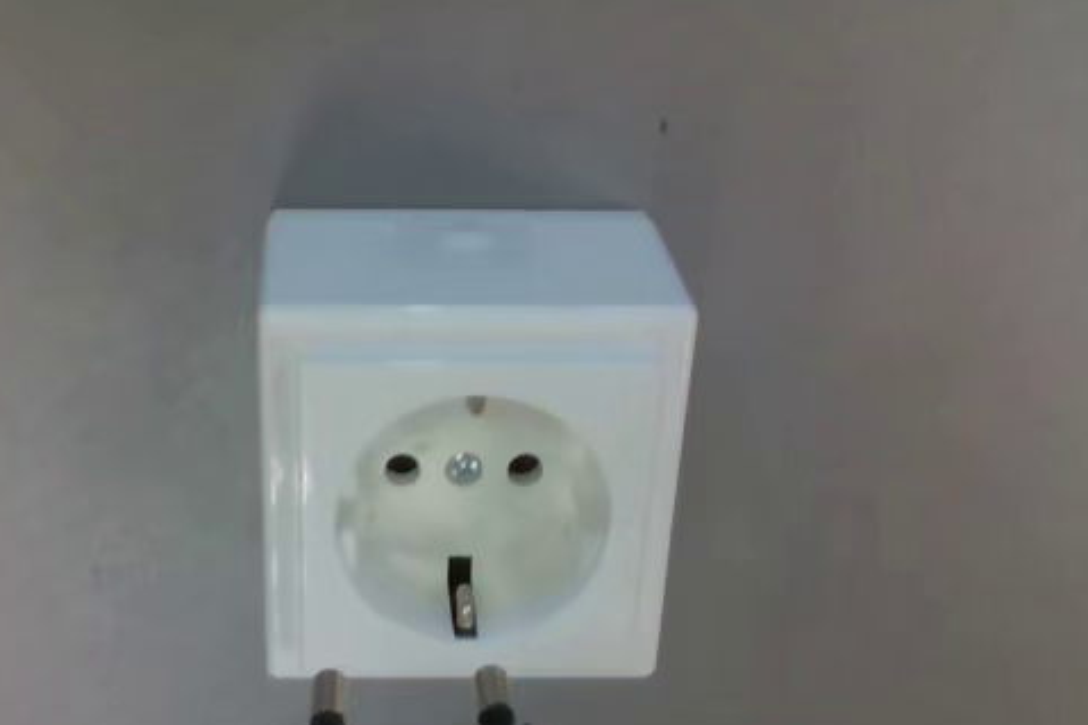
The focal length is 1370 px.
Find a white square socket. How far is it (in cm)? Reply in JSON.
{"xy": [478, 371], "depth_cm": 17.5}
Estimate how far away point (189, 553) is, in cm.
25.0
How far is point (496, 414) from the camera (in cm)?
19.1
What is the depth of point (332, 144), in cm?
21.8
